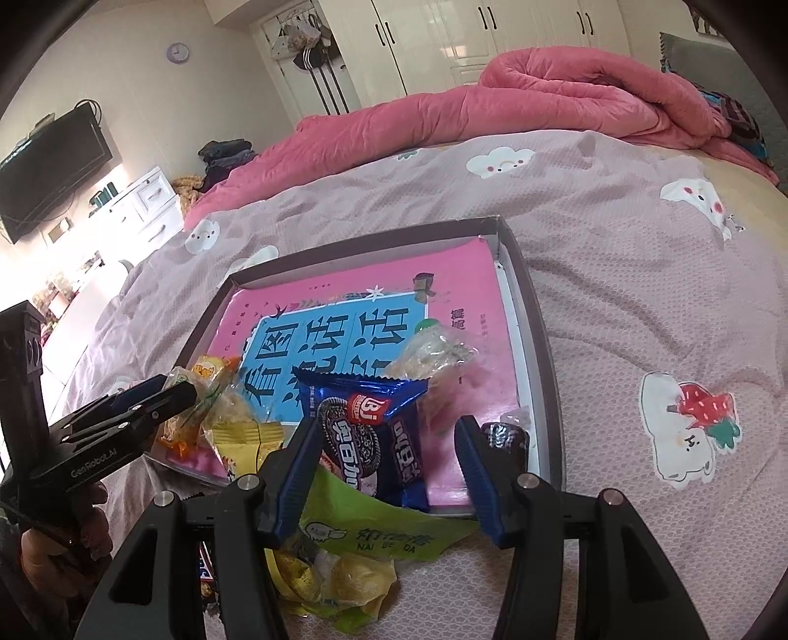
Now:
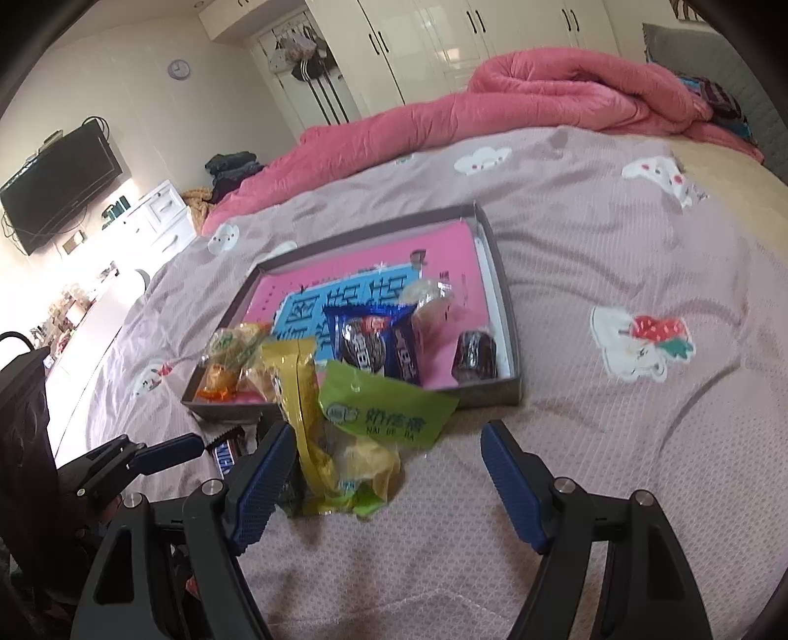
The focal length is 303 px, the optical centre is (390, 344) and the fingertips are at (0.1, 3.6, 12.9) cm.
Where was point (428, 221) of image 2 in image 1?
[438, 237]
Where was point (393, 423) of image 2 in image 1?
[391, 538]
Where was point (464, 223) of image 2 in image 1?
[484, 241]
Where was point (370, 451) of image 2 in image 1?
[361, 577]
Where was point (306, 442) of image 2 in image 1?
[276, 557]
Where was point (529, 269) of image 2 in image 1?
[567, 315]
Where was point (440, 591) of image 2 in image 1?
out of view
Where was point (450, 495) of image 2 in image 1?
[454, 621]
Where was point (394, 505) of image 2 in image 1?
[386, 624]
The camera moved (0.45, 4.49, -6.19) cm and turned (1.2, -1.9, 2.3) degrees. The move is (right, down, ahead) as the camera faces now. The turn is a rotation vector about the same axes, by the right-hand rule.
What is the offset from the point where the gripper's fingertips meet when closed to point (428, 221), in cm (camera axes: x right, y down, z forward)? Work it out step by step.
Same point in image 1: (438, 237)
Lens distortion: too large to triangulate
Depth by eye: about 31.7 cm
Right of the camera: about 4.3 cm
Down from the camera: about -13.7 cm
Offset = (right, down, depth) - fingertips = (4.3, -13.7, 31.7) - (0.1, 3.6, 12.9) = (4.2, -17.3, 18.8) cm
If I closed now, would that point be between the fingertips? no
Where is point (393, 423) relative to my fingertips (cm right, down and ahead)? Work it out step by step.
Same point in image 1: (391, 538)
Lens distortion: too large to triangulate
Depth by eye: about 17.6 cm
Right of the camera = (x - centre x) * depth / focal length = (393 - 390) * 17.6 / 303 = 0.2 cm
Down from the camera = (y - centre y) * depth / focal length = (423 - 344) * 17.6 / 303 = 4.6 cm
Offset = (right, down, depth) - fingertips = (0.2, 4.6, 17.6) - (0.1, 3.6, 12.9) = (0.1, 1.0, 4.7) cm
If I closed now, would that point be between the fingertips? no
